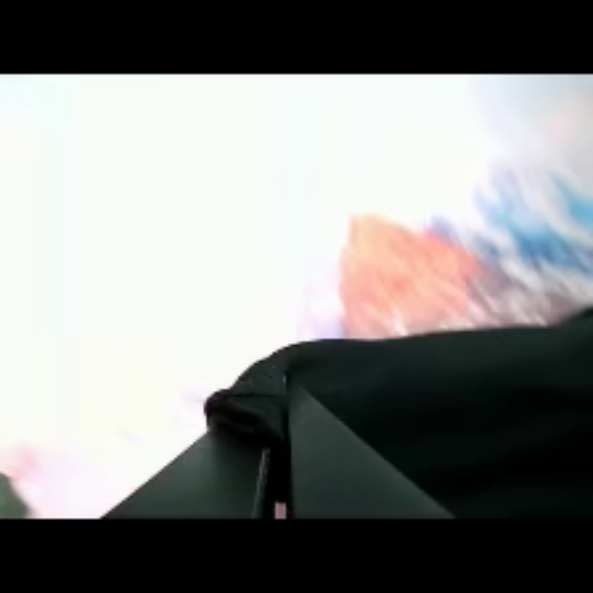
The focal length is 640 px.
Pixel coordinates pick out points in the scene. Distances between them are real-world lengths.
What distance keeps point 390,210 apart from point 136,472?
0.425 m

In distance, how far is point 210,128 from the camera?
787 mm

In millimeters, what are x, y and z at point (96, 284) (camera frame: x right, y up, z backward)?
(-186, 23, -660)

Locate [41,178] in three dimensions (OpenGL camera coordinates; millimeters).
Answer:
(-262, 143, -708)

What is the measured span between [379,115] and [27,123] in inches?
17.46

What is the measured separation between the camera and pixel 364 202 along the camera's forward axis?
772 mm

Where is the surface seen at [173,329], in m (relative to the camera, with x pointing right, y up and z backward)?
(-0.106, -0.023, -0.654)

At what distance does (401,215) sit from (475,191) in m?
0.116

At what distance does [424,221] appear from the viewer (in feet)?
2.551

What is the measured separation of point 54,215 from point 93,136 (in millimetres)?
121

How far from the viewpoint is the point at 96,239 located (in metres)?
0.685

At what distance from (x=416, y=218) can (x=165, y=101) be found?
0.344 meters

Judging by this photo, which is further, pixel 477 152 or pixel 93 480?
pixel 477 152

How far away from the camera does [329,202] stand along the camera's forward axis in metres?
0.763

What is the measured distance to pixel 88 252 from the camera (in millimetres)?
676

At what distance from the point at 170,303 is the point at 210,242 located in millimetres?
88

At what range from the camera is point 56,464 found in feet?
1.886

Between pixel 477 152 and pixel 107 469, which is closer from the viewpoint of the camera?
pixel 107 469

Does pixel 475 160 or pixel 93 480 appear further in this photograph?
pixel 475 160

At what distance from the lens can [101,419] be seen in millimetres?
609

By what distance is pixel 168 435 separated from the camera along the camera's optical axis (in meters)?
0.610
